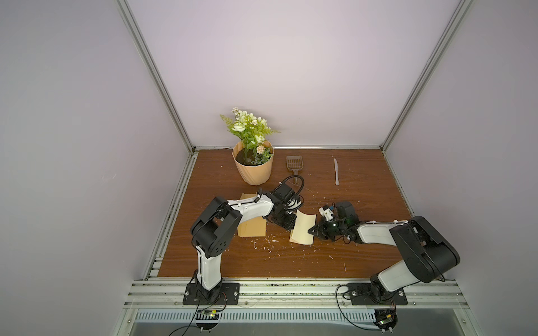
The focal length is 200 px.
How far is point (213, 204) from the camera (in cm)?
52.9
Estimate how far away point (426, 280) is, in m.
0.446
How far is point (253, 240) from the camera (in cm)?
87.9
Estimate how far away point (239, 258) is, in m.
0.842
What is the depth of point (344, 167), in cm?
114.3
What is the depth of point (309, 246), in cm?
86.2
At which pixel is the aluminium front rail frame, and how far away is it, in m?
(255, 294), 0.765 m
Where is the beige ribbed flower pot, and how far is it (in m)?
(257, 175), 0.966 m
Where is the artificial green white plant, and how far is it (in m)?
(253, 133), 0.878 m
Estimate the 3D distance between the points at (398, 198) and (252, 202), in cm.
79.2
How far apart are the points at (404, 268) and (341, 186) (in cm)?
55.9
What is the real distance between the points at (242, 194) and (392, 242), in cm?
67.8
